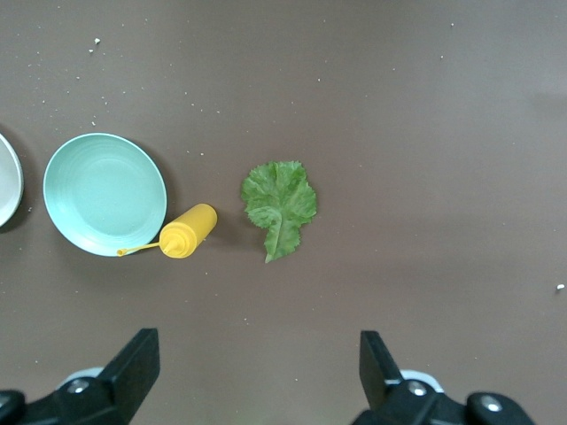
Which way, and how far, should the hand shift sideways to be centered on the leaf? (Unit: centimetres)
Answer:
About 0.3 cm right.
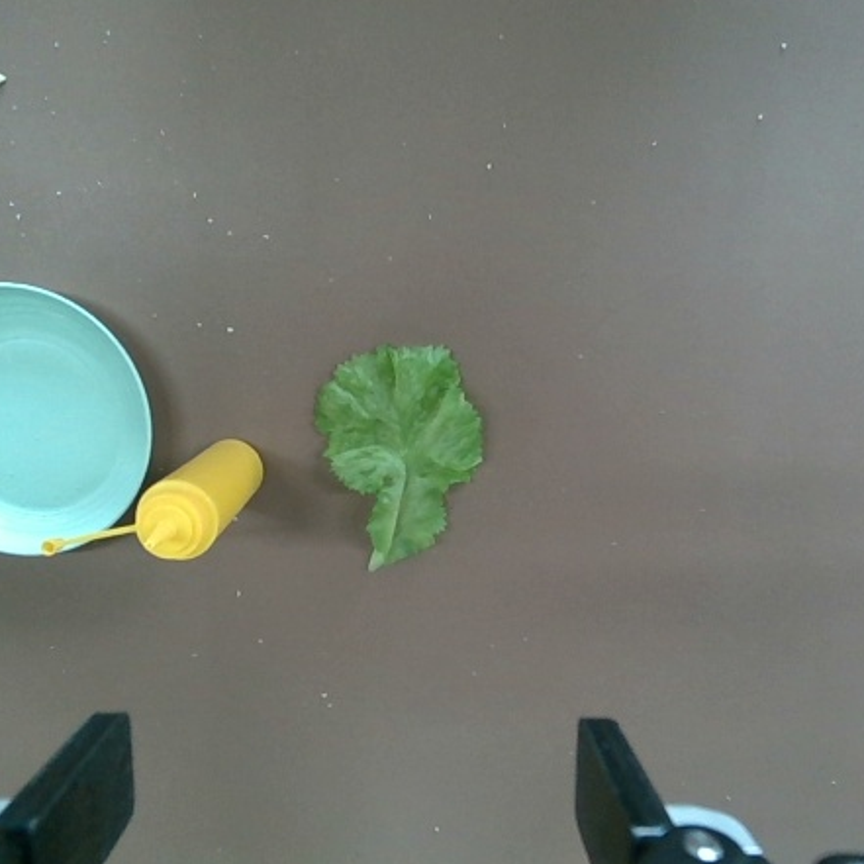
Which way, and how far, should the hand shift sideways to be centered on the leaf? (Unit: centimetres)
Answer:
About 0.6 cm right.
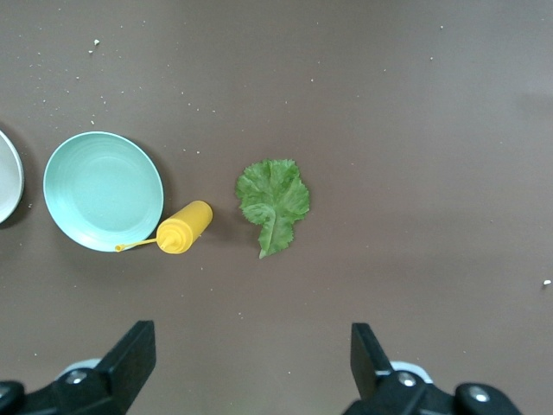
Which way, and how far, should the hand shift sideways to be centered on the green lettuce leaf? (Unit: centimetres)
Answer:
About 0.3 cm right.
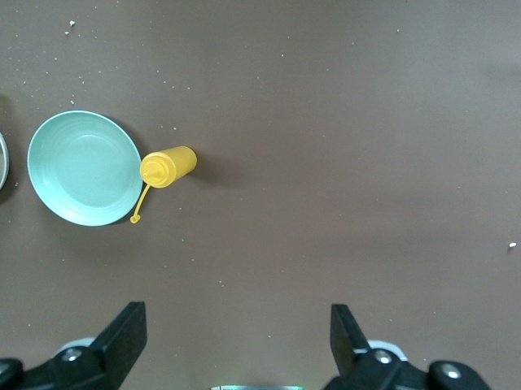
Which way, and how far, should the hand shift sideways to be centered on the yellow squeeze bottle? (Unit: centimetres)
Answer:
About 11.3 cm left.
